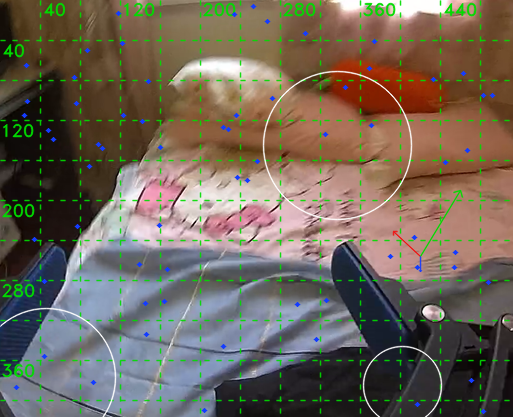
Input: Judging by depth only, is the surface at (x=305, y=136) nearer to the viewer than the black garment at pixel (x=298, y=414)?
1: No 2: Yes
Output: 1
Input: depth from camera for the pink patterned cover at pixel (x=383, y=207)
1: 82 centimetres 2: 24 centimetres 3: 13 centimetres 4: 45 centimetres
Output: 1
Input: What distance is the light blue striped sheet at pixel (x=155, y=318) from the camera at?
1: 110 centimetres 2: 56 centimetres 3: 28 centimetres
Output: 2
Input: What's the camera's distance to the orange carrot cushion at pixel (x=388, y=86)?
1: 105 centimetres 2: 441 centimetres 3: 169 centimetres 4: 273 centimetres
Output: 1
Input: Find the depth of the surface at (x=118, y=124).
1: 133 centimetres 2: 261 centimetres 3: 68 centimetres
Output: 1
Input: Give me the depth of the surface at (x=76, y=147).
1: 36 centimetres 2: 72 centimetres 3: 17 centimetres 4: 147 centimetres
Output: 4
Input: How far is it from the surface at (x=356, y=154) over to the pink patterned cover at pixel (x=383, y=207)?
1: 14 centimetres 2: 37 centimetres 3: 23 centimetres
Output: 3
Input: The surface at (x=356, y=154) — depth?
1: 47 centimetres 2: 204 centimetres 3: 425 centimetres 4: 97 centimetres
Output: 4
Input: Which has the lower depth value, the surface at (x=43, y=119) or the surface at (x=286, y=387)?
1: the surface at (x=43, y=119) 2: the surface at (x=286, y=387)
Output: 2
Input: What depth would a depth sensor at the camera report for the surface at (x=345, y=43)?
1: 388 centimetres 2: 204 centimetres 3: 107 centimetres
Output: 3
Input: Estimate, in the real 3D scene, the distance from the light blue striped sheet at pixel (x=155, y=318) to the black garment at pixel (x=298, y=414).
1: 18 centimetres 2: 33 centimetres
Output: 2
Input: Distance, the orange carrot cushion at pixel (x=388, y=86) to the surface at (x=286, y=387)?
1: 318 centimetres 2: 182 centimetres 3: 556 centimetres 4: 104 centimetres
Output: 4
